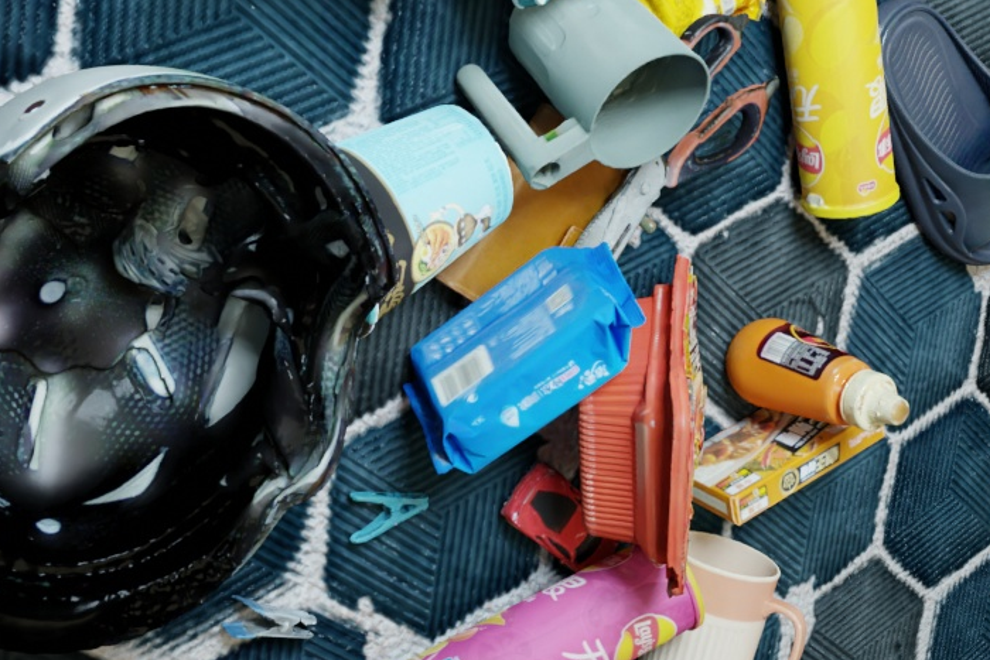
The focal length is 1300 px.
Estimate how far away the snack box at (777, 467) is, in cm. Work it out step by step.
Opposite edges: (728, 520), (881, 427)
Physical size ≈ 13.2 cm
Size in pixels = √((881 − 728)² + (520 − 427)²) = 179 px
Depth = focal length × physical size / size in pixels = 1300 × 13.2 / 179 = 95.9 cm
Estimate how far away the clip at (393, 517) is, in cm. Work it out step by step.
Opposite edges: (350, 498), (428, 499)
Physical size ≈ 5.0 cm
Size in pixels = √((428 − 350)² + (499 − 498)²) = 78 px
Depth = focal length × physical size / size in pixels = 1300 × 5.0 / 78 = 83.3 cm
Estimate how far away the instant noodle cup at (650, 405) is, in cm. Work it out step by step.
Opposite edges: (689, 260), (669, 593)
Physical size ≈ 21.4 cm
Size in pixels = √((689 − 669)² + (593 − 260)²) = 334 px
Depth = focal length × physical size / size in pixels = 1300 × 21.4 / 334 = 83.3 cm
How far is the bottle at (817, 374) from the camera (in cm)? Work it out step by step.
Opposite edges: (732, 339), (902, 424)
Physical size ≈ 13.4 cm
Size in pixels = √((902 − 732)² + (424 − 339)²) = 190 px
Depth = focal length × physical size / size in pixels = 1300 × 13.4 / 190 = 91.7 cm
